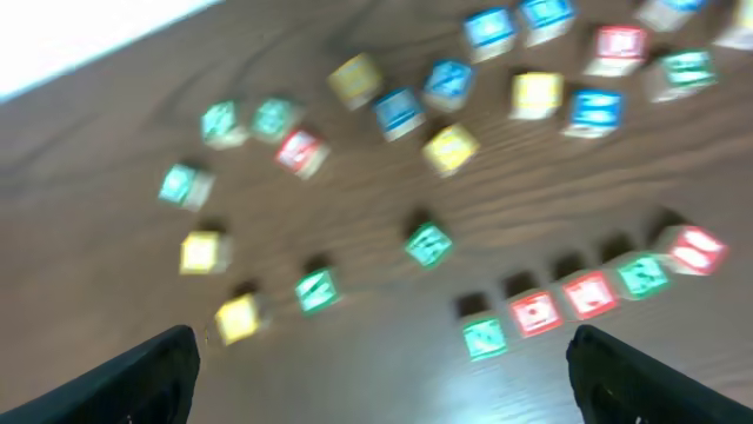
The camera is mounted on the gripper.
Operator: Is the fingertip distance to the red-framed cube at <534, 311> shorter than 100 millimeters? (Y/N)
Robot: N
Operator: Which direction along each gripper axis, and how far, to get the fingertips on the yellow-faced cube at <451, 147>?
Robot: 62 millimeters right, 23 millimeters down, 251 millimeters forward
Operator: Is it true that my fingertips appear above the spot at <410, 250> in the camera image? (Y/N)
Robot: N
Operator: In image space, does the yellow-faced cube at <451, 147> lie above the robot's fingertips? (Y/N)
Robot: Y
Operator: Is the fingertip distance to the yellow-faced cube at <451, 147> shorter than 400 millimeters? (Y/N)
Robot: Y
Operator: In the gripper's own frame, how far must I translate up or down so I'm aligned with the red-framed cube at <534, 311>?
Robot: 135 millimeters down
